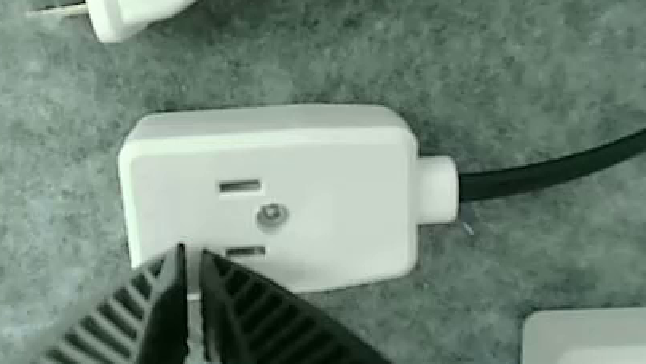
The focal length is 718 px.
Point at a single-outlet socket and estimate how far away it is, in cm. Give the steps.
Position in the image: (287, 194)
Opposite edges: (121, 197), (460, 197)
Apparent span = 460 - 121 = 339 px
Physical span ≈ 5.8 cm
Distance from the camera = focal length × physical span / apparent span = 718 × 5.8 / 339 = 12.3 cm
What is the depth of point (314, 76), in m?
0.134
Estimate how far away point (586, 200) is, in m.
0.142
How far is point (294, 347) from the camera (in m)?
0.099
